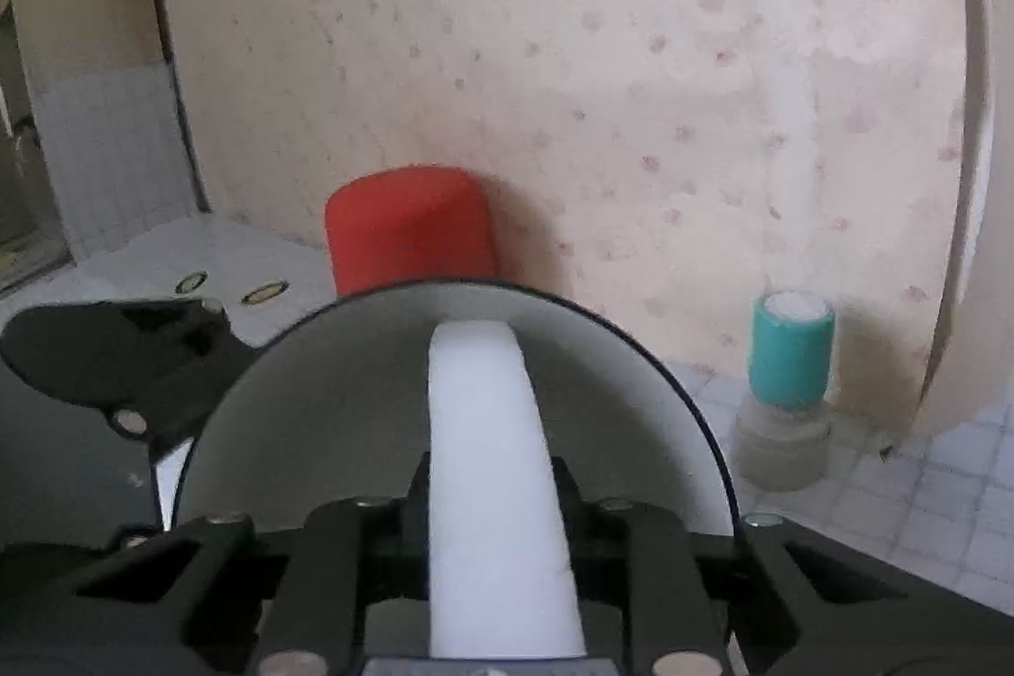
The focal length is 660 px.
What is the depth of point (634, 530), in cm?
8.0
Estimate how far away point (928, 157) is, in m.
0.167
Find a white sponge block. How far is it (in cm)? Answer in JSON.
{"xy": [503, 588], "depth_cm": 6.9}
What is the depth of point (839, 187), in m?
0.196
